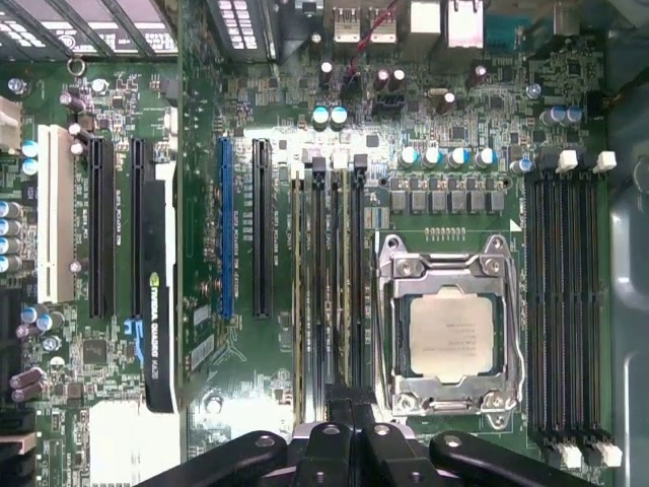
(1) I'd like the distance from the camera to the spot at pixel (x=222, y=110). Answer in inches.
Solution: 8.2 in, roughly.
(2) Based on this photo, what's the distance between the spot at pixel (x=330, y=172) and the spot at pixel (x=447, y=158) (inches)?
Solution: Somewhere around 2.5 in.
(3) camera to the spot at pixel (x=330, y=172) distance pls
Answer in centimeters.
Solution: Looks like 20.7 cm.
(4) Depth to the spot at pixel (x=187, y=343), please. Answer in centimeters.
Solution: I'd say 14.2 cm.
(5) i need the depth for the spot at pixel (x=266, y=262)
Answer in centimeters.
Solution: Its depth is about 20.7 cm.
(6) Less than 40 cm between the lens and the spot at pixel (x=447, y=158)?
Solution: Yep
